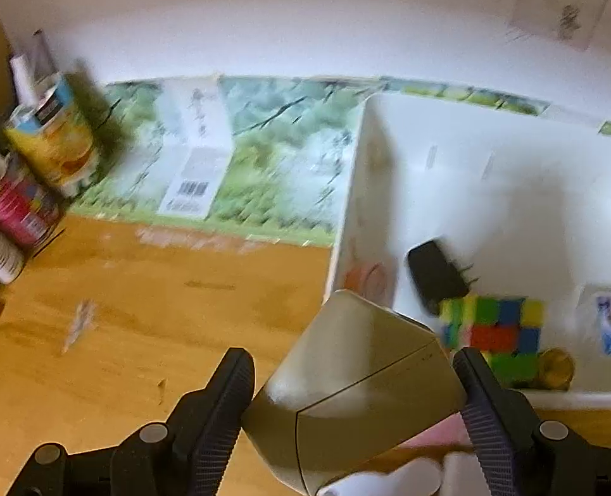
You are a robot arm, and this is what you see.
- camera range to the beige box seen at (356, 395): 9.5 cm.
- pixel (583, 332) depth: 25.9 cm.
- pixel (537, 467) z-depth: 6.1 cm.
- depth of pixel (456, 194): 35.3 cm.
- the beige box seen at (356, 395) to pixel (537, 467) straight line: 4.9 cm.
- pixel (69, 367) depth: 29.9 cm.
